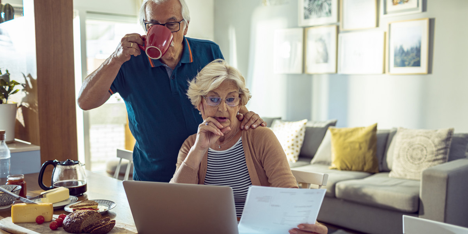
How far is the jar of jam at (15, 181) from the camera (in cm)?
147.9
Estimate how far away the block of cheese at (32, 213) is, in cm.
121.2
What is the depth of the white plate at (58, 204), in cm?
139.4
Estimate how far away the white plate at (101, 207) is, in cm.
136.3
